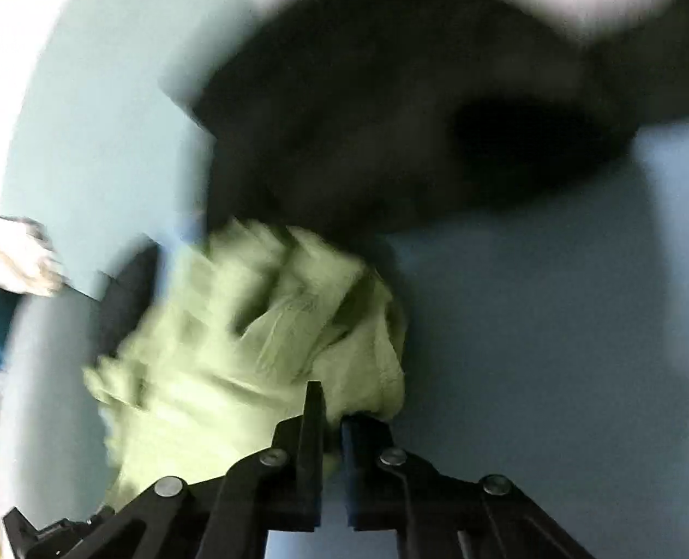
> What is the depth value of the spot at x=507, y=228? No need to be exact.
16 centimetres
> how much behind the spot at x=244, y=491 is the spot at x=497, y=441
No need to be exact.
7 centimetres
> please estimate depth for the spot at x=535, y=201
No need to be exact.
15 centimetres
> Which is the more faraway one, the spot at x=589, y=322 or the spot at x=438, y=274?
the spot at x=438, y=274
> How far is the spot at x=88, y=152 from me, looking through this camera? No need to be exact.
37 centimetres
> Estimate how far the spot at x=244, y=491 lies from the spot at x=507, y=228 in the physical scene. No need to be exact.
17 centimetres
